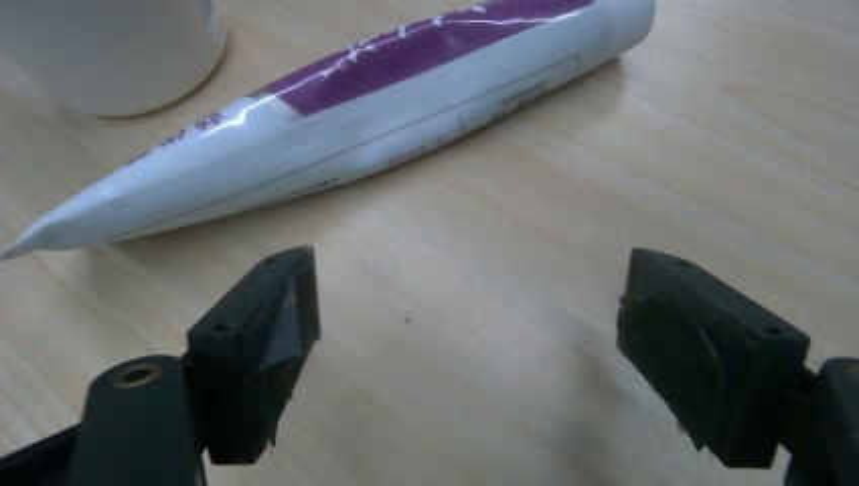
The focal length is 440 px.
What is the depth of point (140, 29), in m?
0.142
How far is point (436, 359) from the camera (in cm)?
12.1
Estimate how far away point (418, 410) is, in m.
0.116
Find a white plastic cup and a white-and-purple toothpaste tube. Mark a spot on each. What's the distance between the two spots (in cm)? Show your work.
White plastic cup: at (118, 55), depth ≈ 14.3 cm
White-and-purple toothpaste tube: at (367, 108), depth ≈ 13.2 cm
Gap in the image plane ≈ 8.6 cm
Depth gap = 14.3 − 13.2 = 1.1 cm
Total distance = √(gap in the image plane² + depth gap²) = √(8.6² + 1.1²) = 8.7 cm
